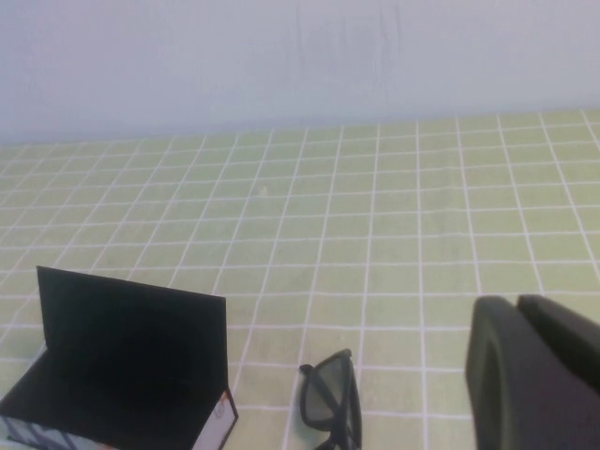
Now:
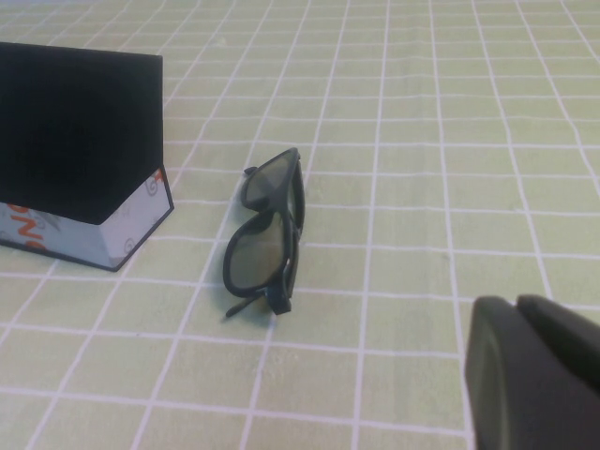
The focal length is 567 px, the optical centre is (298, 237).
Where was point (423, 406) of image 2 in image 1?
out of view
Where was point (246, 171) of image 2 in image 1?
[301, 367]
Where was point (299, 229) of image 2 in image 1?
[358, 447]
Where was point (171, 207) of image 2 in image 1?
[235, 417]
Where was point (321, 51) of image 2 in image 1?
[357, 201]
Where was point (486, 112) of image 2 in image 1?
[524, 284]
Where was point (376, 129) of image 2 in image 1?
[419, 308]
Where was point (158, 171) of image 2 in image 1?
[224, 393]
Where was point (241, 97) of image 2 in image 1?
[287, 266]
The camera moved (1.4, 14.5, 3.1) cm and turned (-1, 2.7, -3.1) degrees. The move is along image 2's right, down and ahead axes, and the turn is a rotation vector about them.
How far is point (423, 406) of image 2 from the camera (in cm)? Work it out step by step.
Match in image 1: out of view, so can't triangulate
Depth: about 26.9 cm
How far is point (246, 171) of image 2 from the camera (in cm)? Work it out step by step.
Match in image 1: (301, 367)
Lens distortion: small
With the camera's turn undone = (301, 367) rotated by (1, -2.7, 3.1) degrees = (268, 356)
Parallax in y = 356 - 171 = 185 px
Pixels from centre = 356 - 237 = 119 px
Depth = (focal length * move down - pixels from centre * move ahead) / parallax = (567 * 14.5 - 119 * 3.1) / 185 = (8221.5 - 368.9) / 185 = 7852.6 / 185 = 42.4 cm
